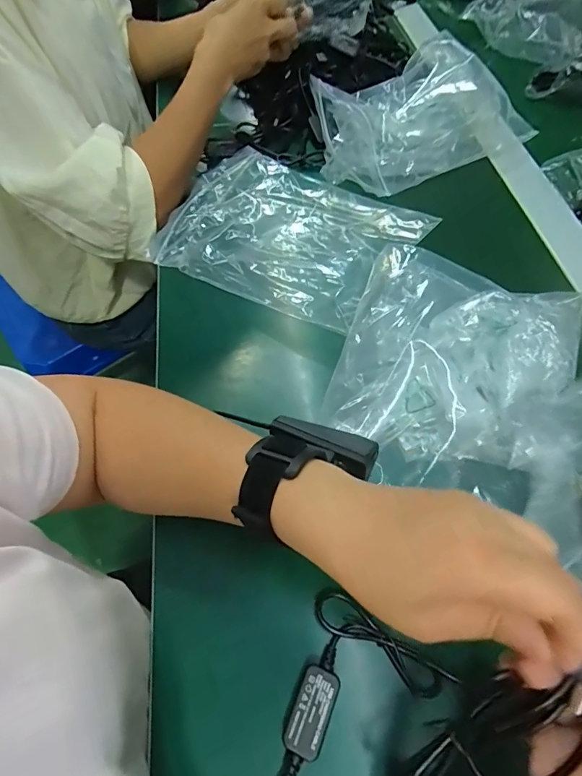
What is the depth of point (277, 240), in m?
0.41
